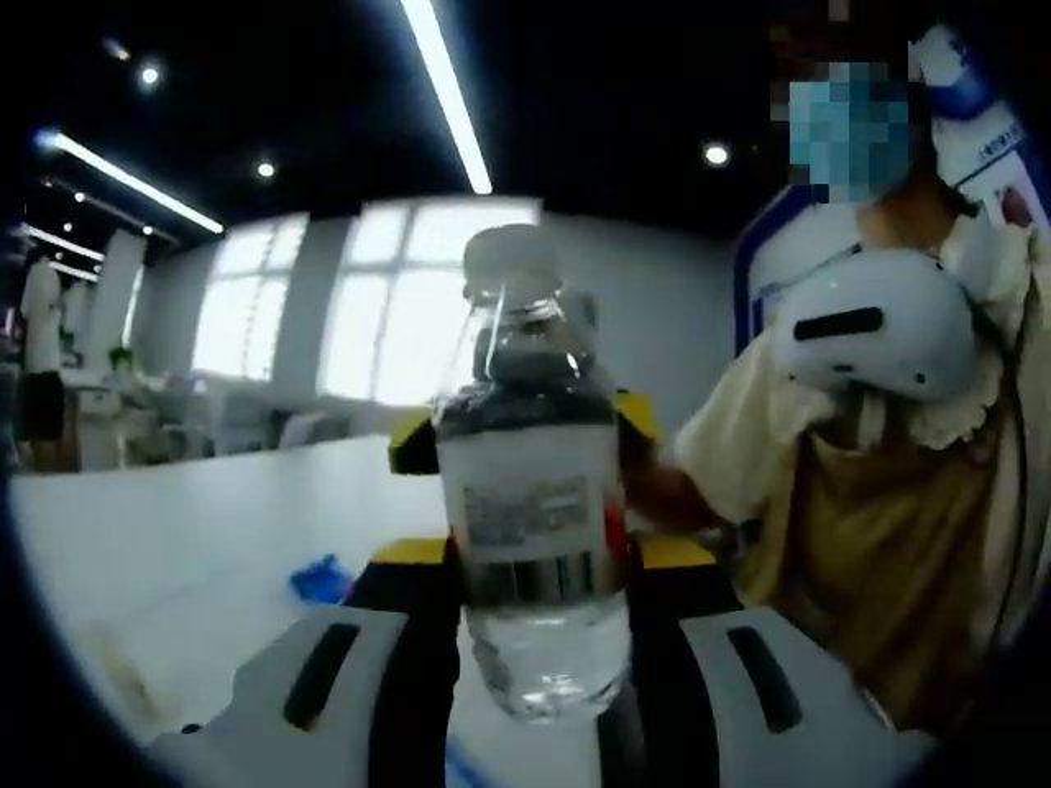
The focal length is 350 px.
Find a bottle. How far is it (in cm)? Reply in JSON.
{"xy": [527, 430], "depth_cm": 7.8}
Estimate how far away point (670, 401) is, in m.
2.365
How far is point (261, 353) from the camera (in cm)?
257.6
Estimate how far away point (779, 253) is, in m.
1.686
